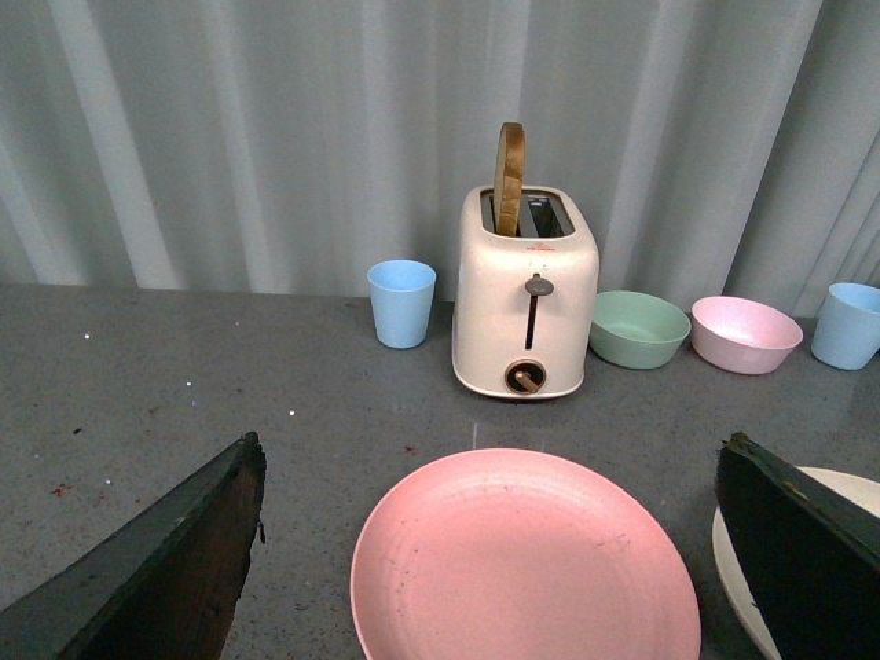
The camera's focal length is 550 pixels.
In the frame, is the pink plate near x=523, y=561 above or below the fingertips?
below
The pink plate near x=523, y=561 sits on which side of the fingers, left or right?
right
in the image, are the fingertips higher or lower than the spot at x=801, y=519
higher
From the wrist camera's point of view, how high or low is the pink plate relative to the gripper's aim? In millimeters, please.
280 down
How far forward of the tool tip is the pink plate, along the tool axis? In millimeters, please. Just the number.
194
